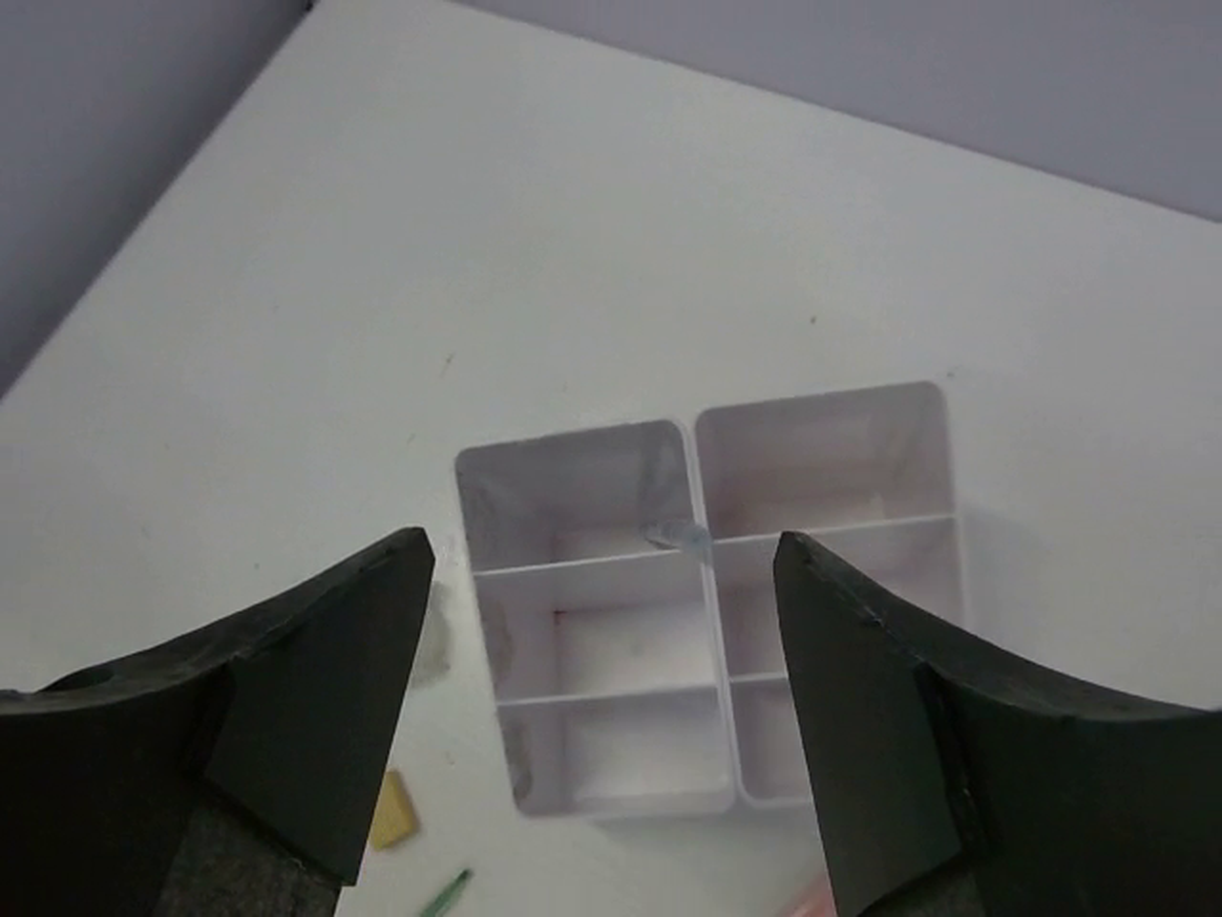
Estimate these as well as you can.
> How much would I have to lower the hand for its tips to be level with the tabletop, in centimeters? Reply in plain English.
I'd estimate 25.6 cm.
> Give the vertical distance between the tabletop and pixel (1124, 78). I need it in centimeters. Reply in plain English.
Its height is 7.6 cm.
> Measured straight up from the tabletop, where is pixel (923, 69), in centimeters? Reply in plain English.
Its height is 5.0 cm.
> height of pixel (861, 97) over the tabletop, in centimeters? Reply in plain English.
Its height is 1.6 cm.
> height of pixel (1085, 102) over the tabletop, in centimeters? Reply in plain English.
Its height is 5.6 cm.
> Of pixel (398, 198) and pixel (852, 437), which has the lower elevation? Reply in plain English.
It's pixel (398, 198).
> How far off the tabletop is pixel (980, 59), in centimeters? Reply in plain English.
Its height is 6.6 cm.
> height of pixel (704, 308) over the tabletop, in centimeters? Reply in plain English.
It's 0.0 cm up.
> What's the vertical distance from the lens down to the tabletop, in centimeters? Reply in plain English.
It's 40.0 cm up.
